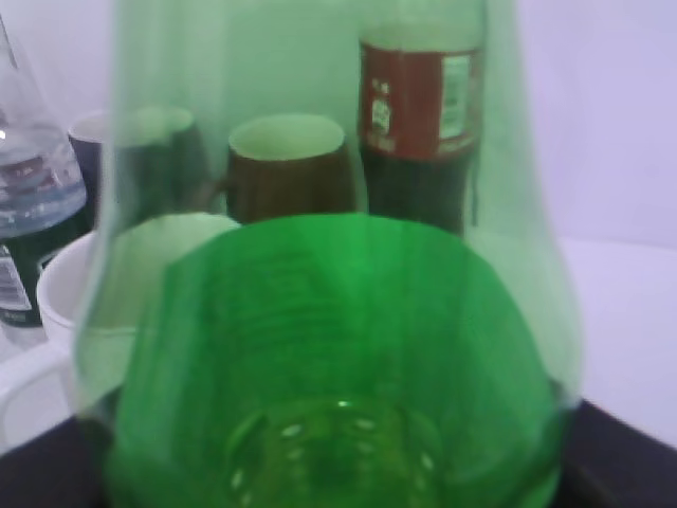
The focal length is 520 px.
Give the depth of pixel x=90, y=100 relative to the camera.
approximately 43.8 cm
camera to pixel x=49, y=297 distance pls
approximately 19.6 cm
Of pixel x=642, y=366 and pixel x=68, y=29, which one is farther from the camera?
pixel x=68, y=29
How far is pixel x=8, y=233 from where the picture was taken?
approximately 24.1 cm
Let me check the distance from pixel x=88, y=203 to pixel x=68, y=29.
approximately 20.9 cm
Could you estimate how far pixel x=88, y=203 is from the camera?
approximately 27.6 cm
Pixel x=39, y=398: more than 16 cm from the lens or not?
yes
